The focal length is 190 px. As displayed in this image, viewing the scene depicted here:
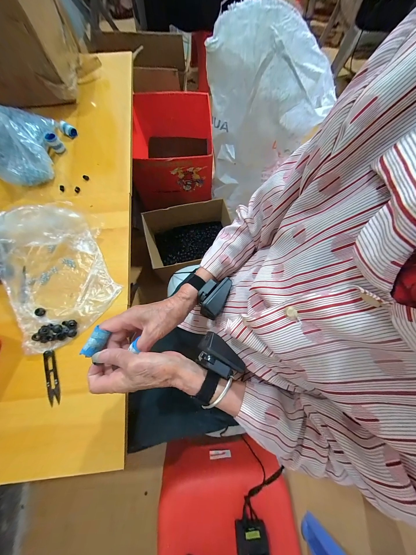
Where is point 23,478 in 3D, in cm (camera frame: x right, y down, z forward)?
(-32.5, 35.3, 32.7)

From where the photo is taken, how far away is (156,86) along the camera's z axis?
2.746 ft

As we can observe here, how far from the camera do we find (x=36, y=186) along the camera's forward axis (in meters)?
0.490

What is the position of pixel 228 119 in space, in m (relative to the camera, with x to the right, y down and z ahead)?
(0.068, -0.529, 0.622)

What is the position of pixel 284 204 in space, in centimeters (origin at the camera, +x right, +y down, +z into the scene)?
(9.7, -9.1, 23.4)

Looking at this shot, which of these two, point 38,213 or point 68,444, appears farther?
point 38,213

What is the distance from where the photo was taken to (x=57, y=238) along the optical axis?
411 mm

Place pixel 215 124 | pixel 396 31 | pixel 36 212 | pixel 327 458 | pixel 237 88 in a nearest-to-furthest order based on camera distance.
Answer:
pixel 396 31
pixel 327 458
pixel 36 212
pixel 237 88
pixel 215 124

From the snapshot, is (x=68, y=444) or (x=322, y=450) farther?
(x=68, y=444)

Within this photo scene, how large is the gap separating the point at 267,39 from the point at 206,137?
0.609 meters

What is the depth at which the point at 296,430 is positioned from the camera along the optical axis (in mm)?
229

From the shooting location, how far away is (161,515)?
0.460 metres

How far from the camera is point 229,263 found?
1.054 ft

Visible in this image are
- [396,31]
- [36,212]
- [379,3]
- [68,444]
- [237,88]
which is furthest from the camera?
[379,3]

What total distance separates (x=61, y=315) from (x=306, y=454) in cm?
48.6

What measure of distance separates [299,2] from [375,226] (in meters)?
2.684

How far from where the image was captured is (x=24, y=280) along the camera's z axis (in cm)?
41.9

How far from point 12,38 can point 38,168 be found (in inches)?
11.31

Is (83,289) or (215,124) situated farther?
(215,124)

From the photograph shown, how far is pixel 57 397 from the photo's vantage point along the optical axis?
366mm

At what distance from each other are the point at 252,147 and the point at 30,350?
0.833 m

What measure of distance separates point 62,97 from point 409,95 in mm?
811

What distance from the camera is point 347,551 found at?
2.479 ft
